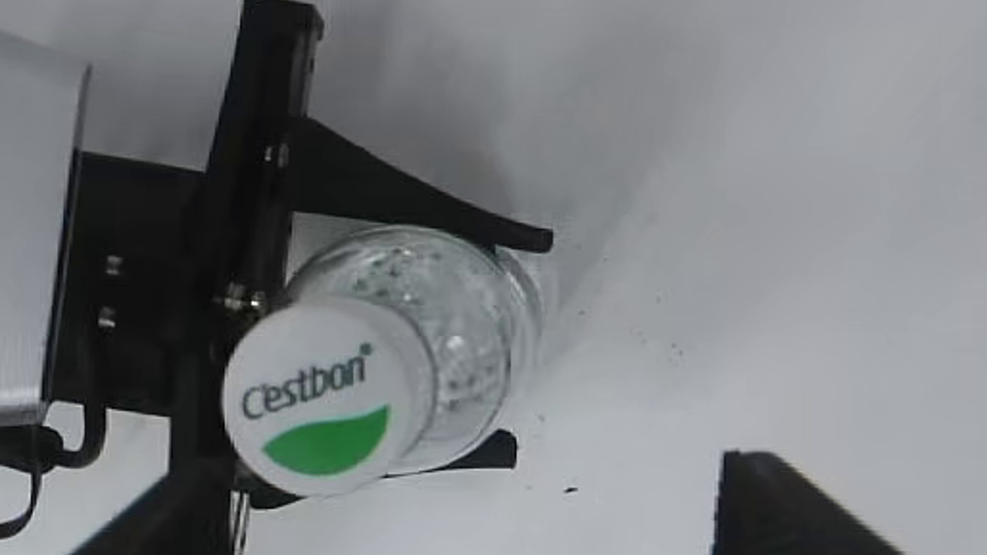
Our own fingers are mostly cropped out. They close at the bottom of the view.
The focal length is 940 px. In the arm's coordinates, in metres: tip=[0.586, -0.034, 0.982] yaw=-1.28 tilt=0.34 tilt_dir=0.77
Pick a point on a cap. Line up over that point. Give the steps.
Cap: at (323, 410)
Where the gripper would land: (558, 330)
Gap right in the picture ≈ -0.027 m
Gap up in the picture ≈ 0.009 m (as if seen from straight overhead; perspective puts the point's pixel below the landing spot)
Picture right, in the arm's axes = (cos(yaw), sin(yaw)) = (cos(-1.28), sin(-1.28)) = (0.287, -0.958)
Picture up, in the arm's axes = (-sin(yaw), cos(yaw)) = (0.958, 0.287)
Move = gap right × picture right + gap up × picture up = -0.027 × (0.287, -0.958) + 0.009 × (0.958, 0.287) = (0.001, 0.028) m
Goal = tip + move = (0.586, -0.034) + (0.001, 0.028) = (0.587, -0.006) m
Length of the move = √(0.001² + 0.028²) = 0.028 m
Already lined up (within 0.02 m)? 0.028 ≥ 0.02, so no
